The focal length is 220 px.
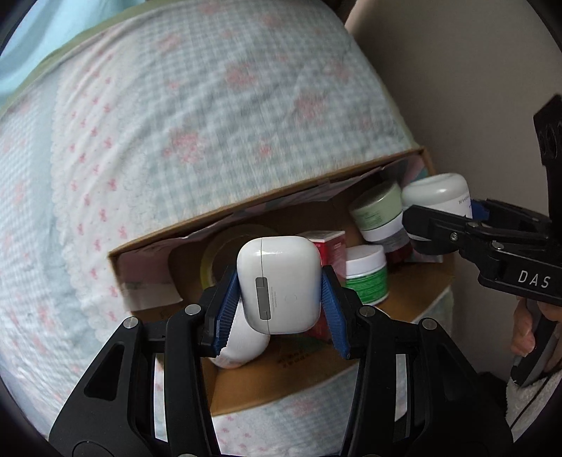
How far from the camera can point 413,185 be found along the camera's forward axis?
0.419 feet

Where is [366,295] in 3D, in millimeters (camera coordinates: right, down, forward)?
(86, 80, 199)

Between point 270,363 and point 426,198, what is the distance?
20.6 centimetres

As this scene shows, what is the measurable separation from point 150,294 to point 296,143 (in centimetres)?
23.1

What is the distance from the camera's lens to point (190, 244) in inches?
8.57

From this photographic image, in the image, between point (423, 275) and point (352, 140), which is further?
point (352, 140)

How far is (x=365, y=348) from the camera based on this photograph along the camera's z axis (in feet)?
0.205

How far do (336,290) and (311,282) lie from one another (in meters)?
0.014

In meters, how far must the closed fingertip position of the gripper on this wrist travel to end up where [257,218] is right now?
0.111

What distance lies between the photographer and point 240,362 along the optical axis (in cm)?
18.8

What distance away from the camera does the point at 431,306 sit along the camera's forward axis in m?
0.183

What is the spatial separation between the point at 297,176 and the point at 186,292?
18.5 centimetres

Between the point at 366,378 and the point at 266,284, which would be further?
the point at 266,284

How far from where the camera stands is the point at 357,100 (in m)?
0.285

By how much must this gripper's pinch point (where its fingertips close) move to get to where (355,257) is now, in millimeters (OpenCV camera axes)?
(75, 7, 78)

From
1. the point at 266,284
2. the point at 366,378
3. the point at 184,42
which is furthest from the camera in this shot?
the point at 184,42

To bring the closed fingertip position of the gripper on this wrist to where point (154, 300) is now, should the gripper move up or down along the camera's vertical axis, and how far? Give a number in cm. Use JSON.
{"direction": "down", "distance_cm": 3.7}

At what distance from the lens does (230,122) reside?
242 millimetres

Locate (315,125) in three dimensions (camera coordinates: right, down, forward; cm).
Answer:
(4.5, -12.0, 26.8)

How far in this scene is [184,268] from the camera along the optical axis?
0.706 feet

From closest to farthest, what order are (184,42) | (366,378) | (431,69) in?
1. (366,378)
2. (184,42)
3. (431,69)

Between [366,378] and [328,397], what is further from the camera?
[328,397]

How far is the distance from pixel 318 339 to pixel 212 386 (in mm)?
124

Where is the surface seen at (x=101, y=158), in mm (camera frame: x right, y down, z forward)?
(-233, -76, 201)

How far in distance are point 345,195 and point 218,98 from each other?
20.4cm

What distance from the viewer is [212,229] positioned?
0.176m

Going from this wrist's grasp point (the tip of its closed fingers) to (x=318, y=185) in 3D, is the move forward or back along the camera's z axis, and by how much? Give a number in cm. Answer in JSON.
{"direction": "forward", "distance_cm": 3.3}
